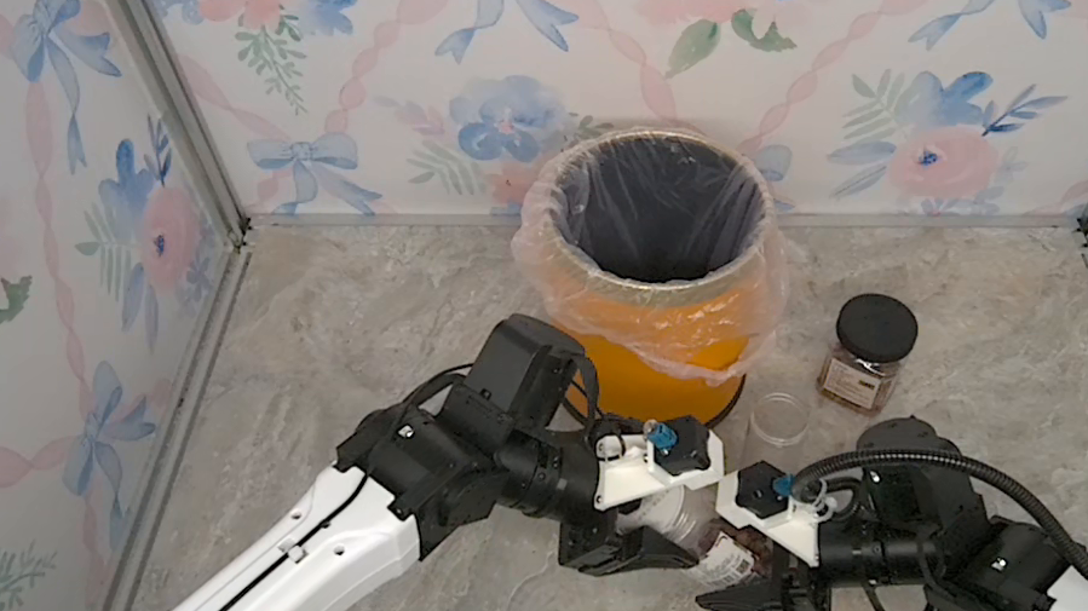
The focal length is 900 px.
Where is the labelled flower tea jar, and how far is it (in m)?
(876, 327), 0.992 m
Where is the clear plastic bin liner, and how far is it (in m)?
(622, 236), 1.029 m
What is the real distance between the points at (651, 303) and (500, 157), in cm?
46.3
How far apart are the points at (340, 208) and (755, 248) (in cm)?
66.0
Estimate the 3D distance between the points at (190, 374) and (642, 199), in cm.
61.1
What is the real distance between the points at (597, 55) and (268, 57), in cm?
39.2
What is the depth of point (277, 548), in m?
0.481
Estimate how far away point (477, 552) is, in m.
0.934
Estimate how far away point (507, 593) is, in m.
0.912
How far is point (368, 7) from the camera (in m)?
1.023
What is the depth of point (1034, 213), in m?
1.272
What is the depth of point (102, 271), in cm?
97.2
